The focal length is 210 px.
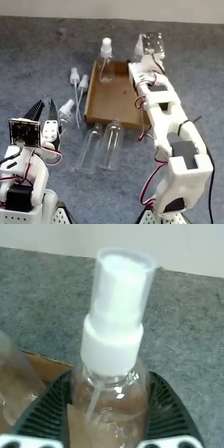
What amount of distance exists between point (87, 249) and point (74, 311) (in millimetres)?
97

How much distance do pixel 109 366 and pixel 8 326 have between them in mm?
181

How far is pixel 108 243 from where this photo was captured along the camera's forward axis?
270 millimetres

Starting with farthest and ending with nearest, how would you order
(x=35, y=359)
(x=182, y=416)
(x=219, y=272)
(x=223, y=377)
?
1. (x=219, y=272)
2. (x=223, y=377)
3. (x=35, y=359)
4. (x=182, y=416)

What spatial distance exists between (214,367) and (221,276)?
0.137 meters

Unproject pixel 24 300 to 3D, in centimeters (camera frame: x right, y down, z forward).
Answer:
(-10.2, -4.1, 24.8)

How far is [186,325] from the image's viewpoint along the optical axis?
229mm

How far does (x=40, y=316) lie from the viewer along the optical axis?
235mm

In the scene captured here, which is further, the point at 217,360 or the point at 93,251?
the point at 93,251

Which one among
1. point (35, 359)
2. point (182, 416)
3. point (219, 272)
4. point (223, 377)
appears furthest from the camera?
point (219, 272)

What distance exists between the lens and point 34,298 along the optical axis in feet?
0.820

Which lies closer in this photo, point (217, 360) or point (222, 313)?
point (217, 360)

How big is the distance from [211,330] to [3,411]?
0.699 ft

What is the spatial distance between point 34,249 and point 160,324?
0.676 ft

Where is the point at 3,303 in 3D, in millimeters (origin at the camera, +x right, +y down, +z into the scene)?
(-124, -37, 246)

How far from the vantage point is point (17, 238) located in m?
0.290

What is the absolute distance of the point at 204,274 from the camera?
0.904 ft

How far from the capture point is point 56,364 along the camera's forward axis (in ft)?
0.529

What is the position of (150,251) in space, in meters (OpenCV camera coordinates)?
(0.049, -0.107, 0.267)

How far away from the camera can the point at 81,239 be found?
0.274 m

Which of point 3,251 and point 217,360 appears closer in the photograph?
point 217,360

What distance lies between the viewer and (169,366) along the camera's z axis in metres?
0.203

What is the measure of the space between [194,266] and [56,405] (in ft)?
0.824
